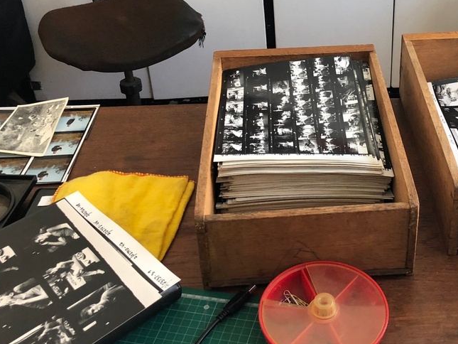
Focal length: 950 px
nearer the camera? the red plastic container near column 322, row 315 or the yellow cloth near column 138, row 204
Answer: The red plastic container
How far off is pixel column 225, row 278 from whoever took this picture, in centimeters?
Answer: ~117 cm
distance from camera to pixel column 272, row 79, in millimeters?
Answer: ~1392 mm
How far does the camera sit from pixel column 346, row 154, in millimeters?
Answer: ~1221 mm
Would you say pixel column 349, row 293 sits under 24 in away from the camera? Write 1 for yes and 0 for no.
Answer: 0
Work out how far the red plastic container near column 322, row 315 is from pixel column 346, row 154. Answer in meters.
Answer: ~0.22 m
